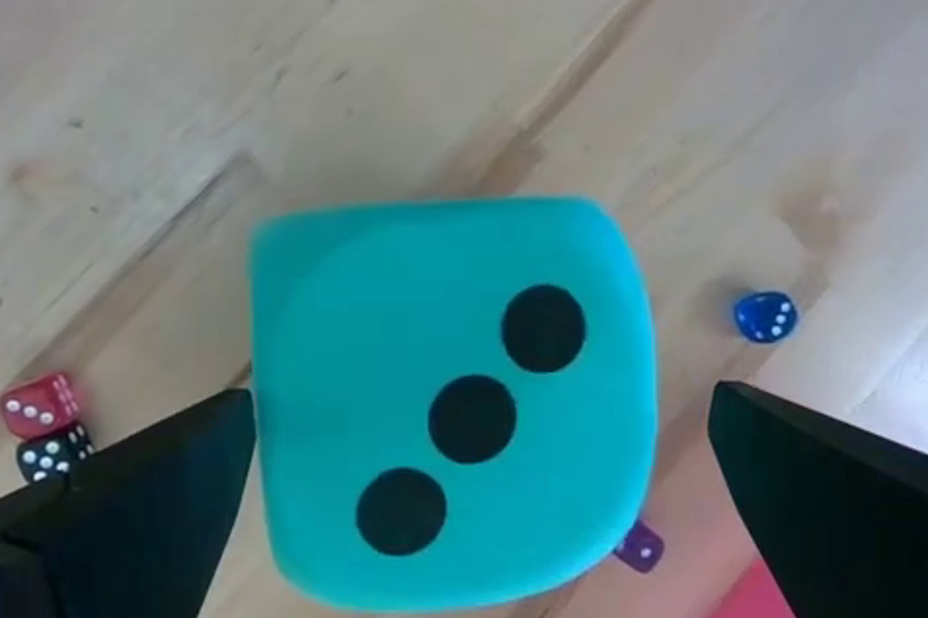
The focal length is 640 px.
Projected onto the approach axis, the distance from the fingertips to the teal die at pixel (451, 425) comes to 0.007 m.
